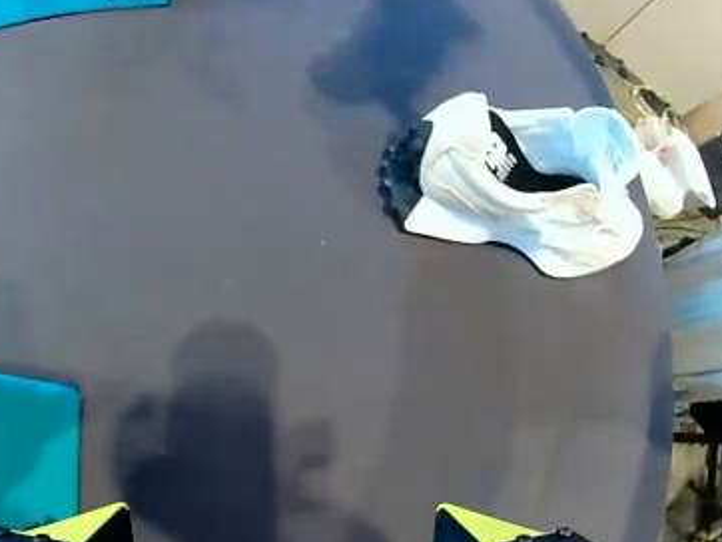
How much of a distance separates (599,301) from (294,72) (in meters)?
0.385

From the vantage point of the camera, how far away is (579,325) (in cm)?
38.8

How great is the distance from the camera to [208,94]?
340 millimetres

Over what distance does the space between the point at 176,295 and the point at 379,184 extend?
190mm

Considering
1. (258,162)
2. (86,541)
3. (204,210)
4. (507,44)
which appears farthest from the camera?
(507,44)

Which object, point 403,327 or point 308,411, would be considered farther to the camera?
point 403,327

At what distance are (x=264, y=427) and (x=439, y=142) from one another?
231 millimetres

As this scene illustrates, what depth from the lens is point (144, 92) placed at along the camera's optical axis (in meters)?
0.324

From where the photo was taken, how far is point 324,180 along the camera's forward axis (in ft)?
1.125

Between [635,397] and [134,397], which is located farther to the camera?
[635,397]

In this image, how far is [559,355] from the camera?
36.8 centimetres

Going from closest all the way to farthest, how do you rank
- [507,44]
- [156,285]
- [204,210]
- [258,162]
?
[156,285] < [204,210] < [258,162] < [507,44]

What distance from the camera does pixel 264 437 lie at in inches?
10.48

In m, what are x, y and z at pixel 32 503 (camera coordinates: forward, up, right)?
(0.145, -0.116, -0.170)

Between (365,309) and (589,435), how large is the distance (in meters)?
0.265

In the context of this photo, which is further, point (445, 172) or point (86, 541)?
point (445, 172)

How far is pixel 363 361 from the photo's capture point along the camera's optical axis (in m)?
0.305

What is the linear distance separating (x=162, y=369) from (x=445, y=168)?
0.793 feet

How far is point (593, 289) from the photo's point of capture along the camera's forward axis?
1.345ft

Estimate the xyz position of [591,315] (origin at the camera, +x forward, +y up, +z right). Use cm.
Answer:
(39.8, -3.5, 24.5)

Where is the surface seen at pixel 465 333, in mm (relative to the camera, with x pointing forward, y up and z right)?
(340, -49, 87)

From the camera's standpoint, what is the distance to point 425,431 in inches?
11.97

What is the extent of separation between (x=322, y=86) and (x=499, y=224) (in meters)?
0.204
